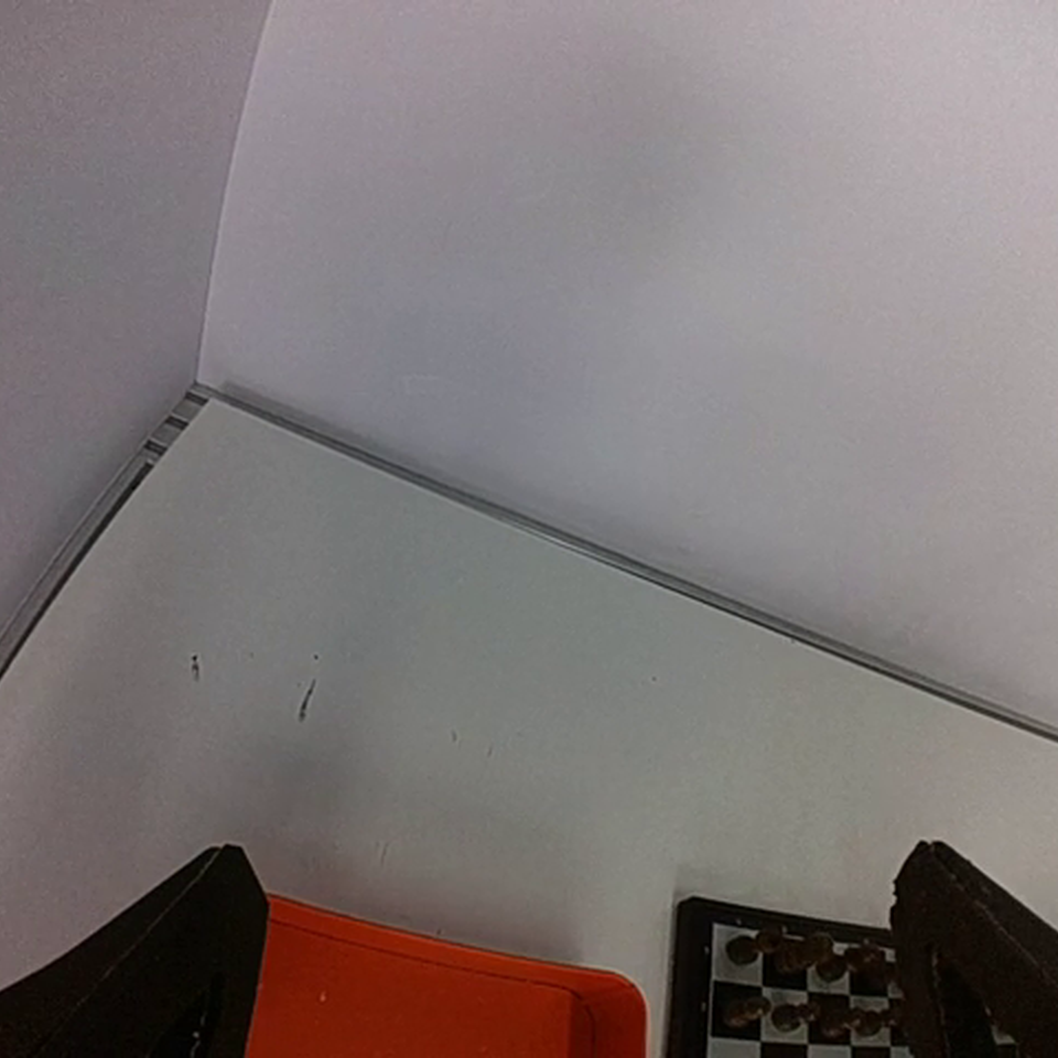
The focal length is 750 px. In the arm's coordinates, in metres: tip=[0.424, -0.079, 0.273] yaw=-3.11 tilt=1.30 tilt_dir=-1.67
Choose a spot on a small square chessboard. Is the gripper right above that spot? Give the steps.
Small square chessboard: at (713, 981)
Spot straight below the gripper: (311, 1048)
Error right in the picture ~ 0.195 m
Error up in the picture ~ 0.052 m
Picture right, in the arm's axes = (cos(yaw), sin(yaw)) = (cos(-3.11), sin(-3.11)) = (-1.000, -0.032)
Picture up, in the arm's axes = (-sin(yaw), cos(yaw)) = (0.032, -1.000)
Move = error right * picture right + error up * picture up = 0.195 * (-1.000, -0.032) + 0.052 * (0.032, -1.000) = (-0.193, -0.058) m
Target = tip + move = (0.424, -0.079) + (-0.193, -0.058) = (0.231, -0.137) m
Distance to move = sqrt((-0.193)**2 + (-0.058)**2) = 0.202 m
Lined up (within 0.02 m)? 0.202 >= 0.02, so no
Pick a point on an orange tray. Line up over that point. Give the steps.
Orange tray: at (349, 986)
Spot straight below the gripper: (311, 1048)
Error right in the picture ~ 0.013 m
Error up in the picture ~ 0.032 m
Picture right, in the arm's axes = (cos(yaw), sin(yaw)) = (cos(-3.11), sin(-3.11)) = (-1.000, -0.032)
Picture up, in the arm's axes = (-sin(yaw), cos(yaw)) = (0.032, -1.000)
Move = error right * picture right + error up * picture up = 0.013 * (-1.000, -0.032) + 0.032 * (0.032, -1.000) = (-0.012, -0.032) m
Target = tip + move = (0.424, -0.079) + (-0.012, -0.032) = (0.412, -0.111) m
Distance to move = sqrt((-0.012)**2 + (-0.032)**2) = 0.034 m
Lined up already (within 0.02 m)? 0.034 >= 0.02, so no
